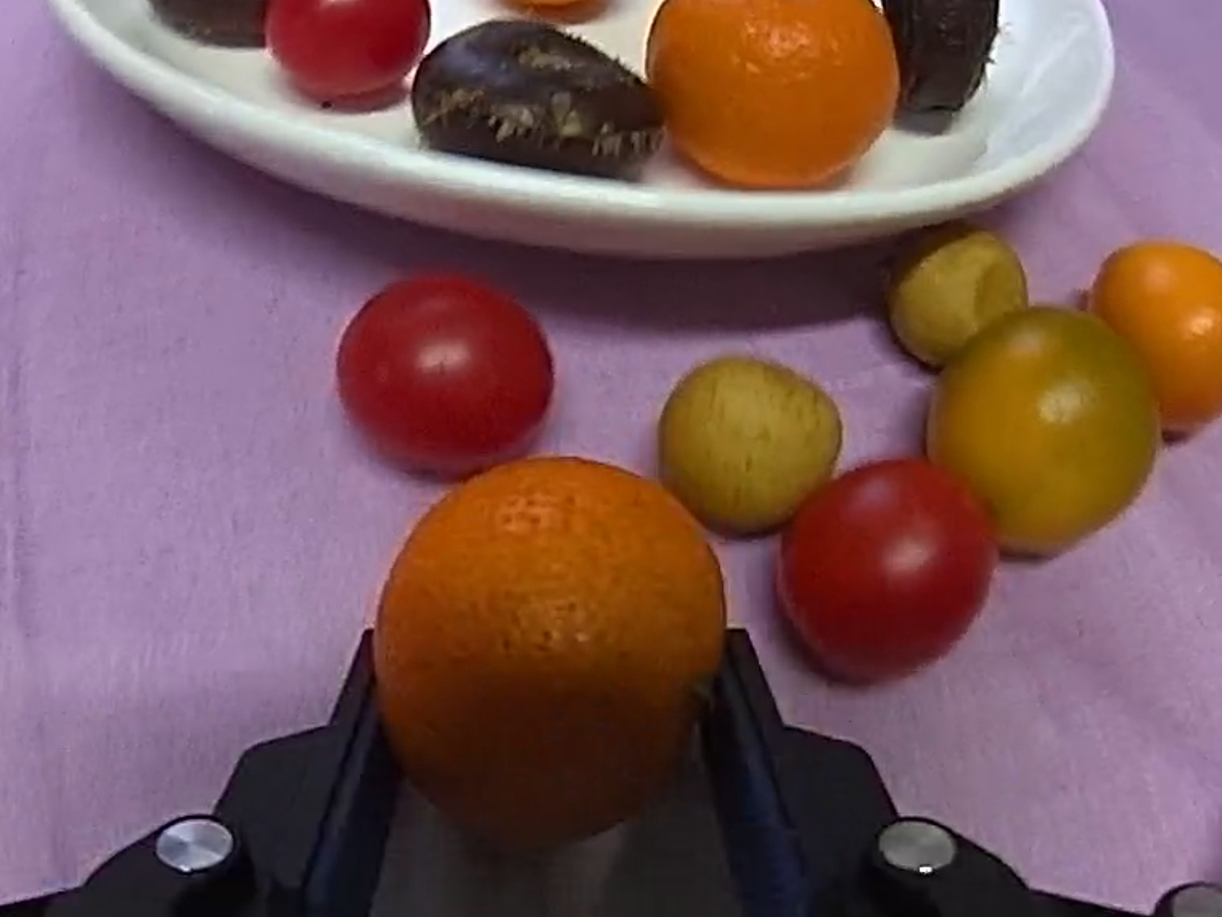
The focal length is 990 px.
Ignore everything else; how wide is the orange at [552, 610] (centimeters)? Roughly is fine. 4
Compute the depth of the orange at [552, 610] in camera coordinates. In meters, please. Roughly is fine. 0.09
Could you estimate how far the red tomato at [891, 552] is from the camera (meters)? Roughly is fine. 0.12
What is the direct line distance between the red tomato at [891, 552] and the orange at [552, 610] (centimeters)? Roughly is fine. 5
